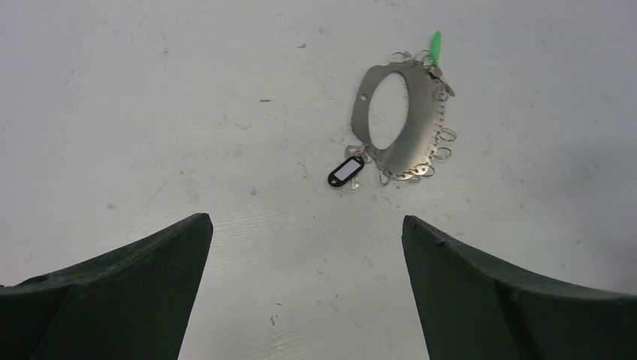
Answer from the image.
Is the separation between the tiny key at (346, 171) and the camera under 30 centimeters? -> No.
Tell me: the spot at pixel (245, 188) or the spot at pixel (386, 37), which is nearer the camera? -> The spot at pixel (245, 188).
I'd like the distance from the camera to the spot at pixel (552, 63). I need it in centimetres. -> 49.5 centimeters.
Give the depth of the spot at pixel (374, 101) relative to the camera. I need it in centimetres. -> 40.8 centimeters.
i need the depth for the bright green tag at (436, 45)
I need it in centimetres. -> 44.5 centimeters.
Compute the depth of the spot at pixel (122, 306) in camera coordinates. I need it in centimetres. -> 8.3 centimeters.
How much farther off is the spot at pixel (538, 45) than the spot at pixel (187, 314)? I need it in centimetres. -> 37.5 centimeters.
